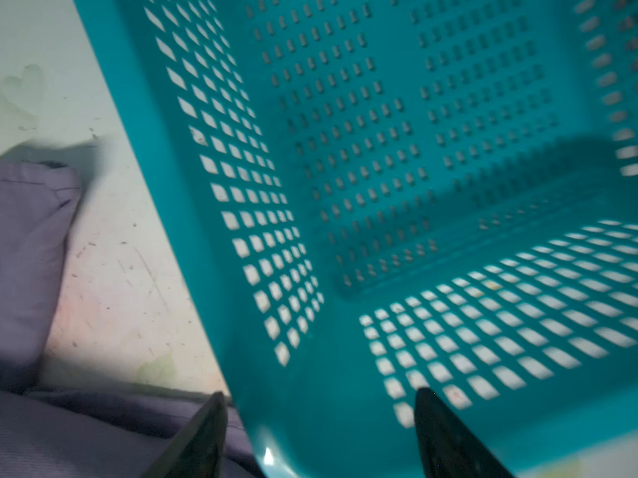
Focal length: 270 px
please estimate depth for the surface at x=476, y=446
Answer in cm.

approximately 6.6 cm

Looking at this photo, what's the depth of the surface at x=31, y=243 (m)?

approximately 0.192 m

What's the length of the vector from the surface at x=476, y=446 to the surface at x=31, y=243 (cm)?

approximately 28.1 cm

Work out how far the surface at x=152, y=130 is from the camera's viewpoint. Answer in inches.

approximately 3.5 in

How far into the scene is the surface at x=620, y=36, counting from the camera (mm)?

approximately 162 mm

